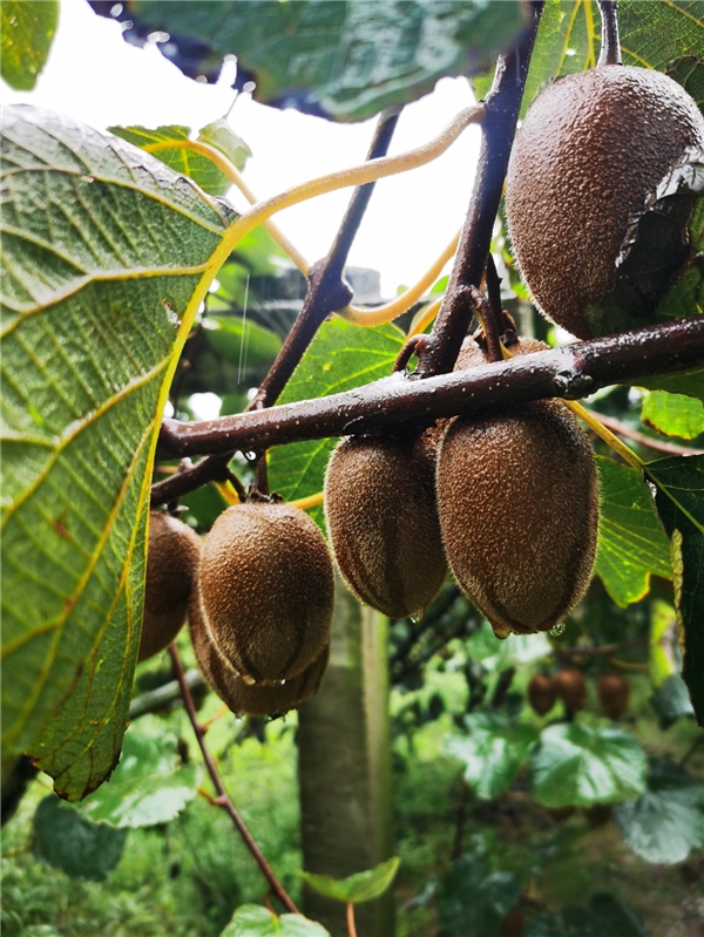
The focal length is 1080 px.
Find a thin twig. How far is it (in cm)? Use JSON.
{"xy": [221, 787], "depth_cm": 46.7}
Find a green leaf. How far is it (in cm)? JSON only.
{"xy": [325, 378], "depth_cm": 37.0}
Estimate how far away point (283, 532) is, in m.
0.30
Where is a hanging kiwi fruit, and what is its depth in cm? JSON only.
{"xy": [518, 508], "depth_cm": 25.8}
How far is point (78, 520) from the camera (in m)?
0.22
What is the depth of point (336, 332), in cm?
36.5
